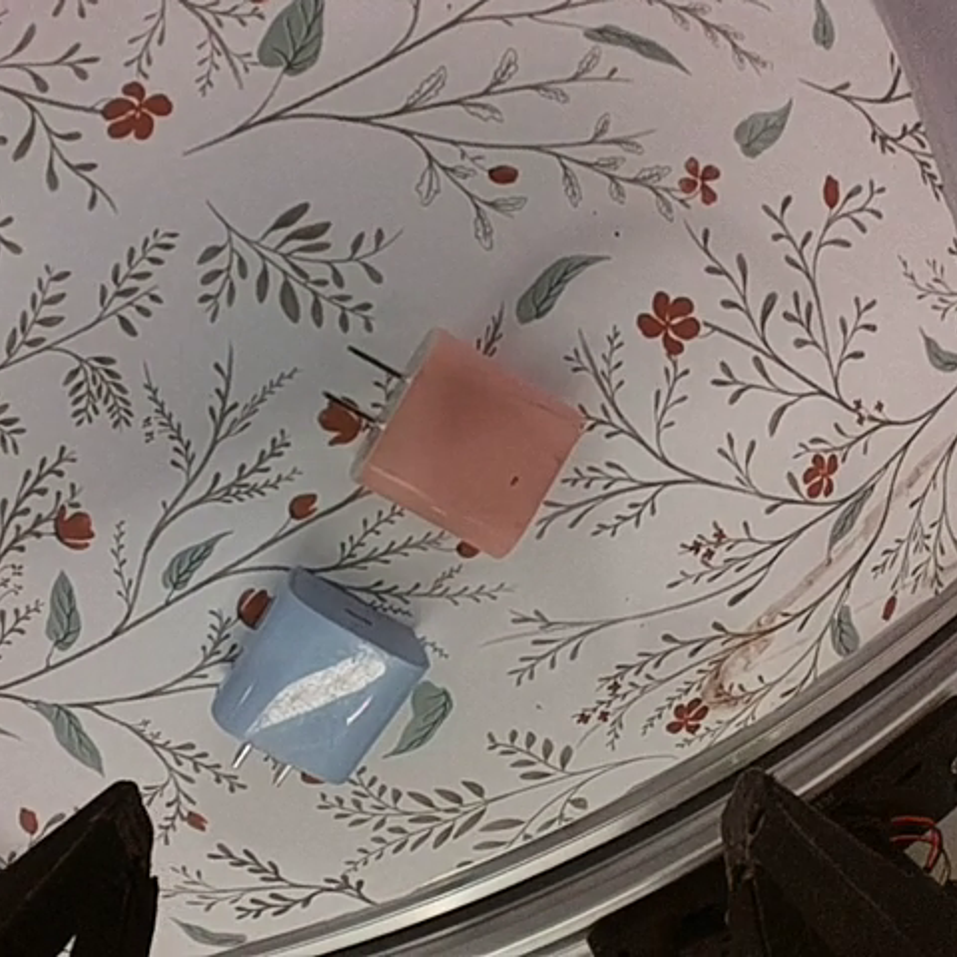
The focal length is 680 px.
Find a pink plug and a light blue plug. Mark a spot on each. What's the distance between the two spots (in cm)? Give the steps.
Pink plug: pixel (469, 449), depth ~ 15.6 cm
Light blue plug: pixel (327, 672), depth ~ 15.9 cm
Difference across the image ~ 6.4 cm
Depth difference = 15.9 - 15.6 = 0.3 cm
Straight-line distance = sqrt(difference across the image**2 + depth difference**2) = sqrt(6.4**2 + 0.3**2) = 6.4 cm
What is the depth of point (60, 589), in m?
0.173
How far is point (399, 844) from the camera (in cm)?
20.1
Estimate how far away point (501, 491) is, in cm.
15.8
